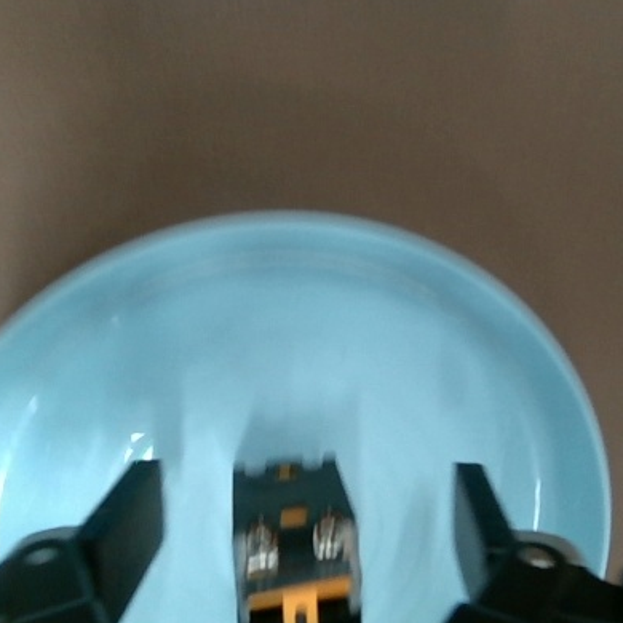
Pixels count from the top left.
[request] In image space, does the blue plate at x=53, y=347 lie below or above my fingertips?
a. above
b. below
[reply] a.
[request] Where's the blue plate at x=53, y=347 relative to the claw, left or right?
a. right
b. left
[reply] b.
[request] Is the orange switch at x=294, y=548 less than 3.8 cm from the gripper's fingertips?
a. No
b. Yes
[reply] b.
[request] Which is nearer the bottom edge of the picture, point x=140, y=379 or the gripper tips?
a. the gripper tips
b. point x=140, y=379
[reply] a.
